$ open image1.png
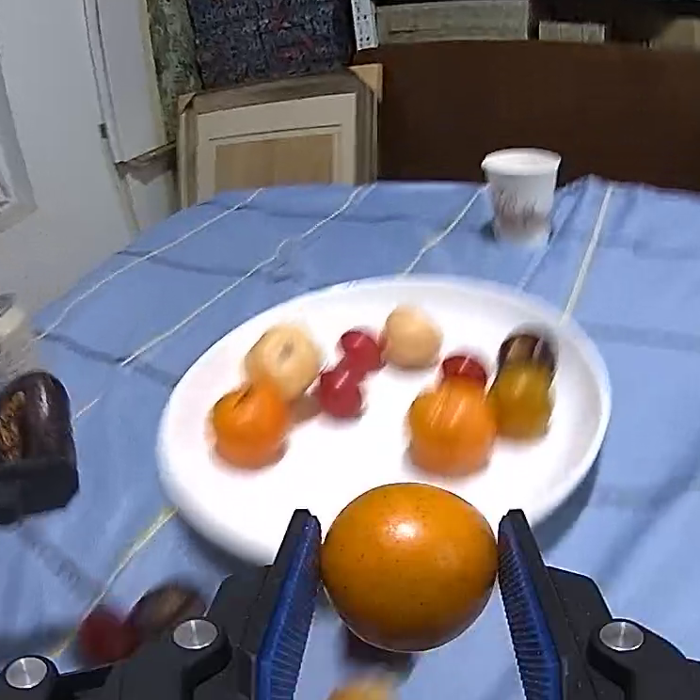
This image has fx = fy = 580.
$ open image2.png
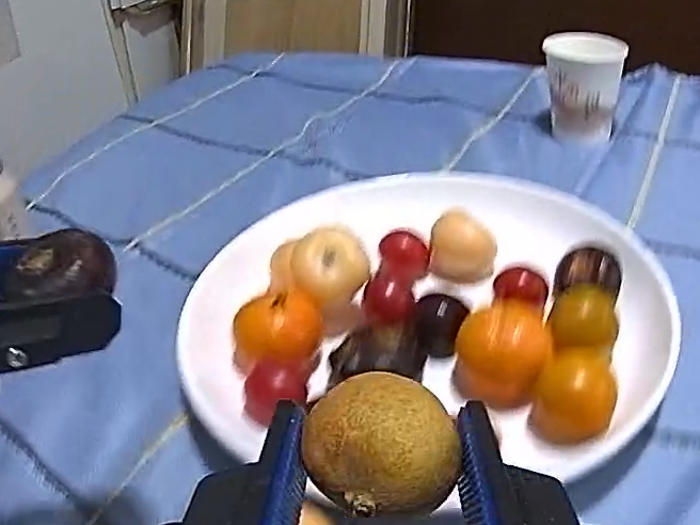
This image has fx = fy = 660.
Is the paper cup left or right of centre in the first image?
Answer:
Right.
